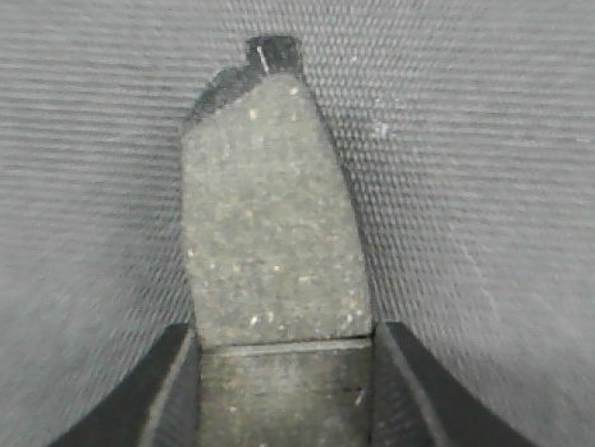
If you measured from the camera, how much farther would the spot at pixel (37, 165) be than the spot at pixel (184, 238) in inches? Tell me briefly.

Just about 1.7 inches.

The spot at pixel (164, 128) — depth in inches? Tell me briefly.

Maybe 6.1 inches.

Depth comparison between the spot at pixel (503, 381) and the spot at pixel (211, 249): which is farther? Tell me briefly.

The spot at pixel (503, 381) is the farther one.

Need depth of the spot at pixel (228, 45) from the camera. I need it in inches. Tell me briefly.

Somewhere near 6.1 inches.

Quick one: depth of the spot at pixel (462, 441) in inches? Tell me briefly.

Its depth is about 3.2 inches.

